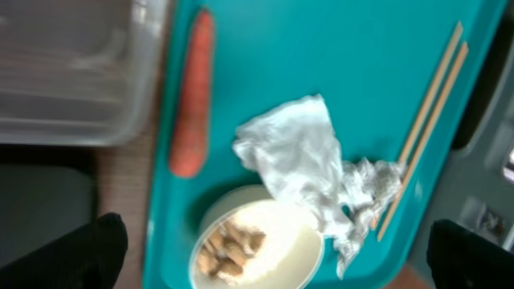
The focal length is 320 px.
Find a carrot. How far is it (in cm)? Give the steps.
Location: (189, 143)
Endpoints: (184, 176), (208, 10)
Size in pixels = sqrt((208 - 184)**2 + (176 - 10)**2) = 168 px
True size ~ 12.6 cm
Depth = focal length * true size / size in pixels = 320 * 12.6 / 168 = 24.0 cm
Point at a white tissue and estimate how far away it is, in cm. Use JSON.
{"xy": [287, 146], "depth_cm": 25.6}
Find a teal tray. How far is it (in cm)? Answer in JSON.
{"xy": [337, 11], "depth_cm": 27.2}
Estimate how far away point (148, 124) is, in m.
0.254
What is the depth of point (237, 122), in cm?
27.5
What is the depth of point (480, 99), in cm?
33.4
